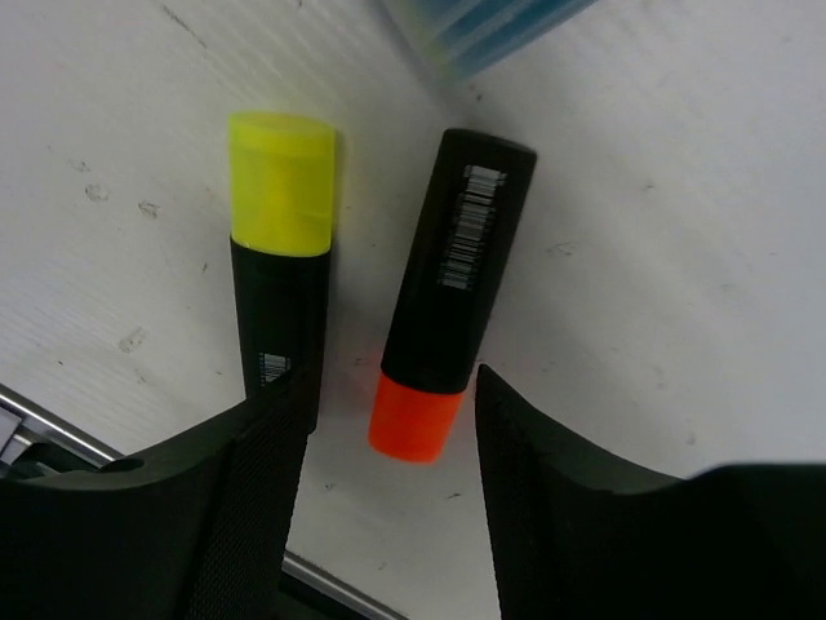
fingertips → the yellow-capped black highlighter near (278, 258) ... 4.6 cm
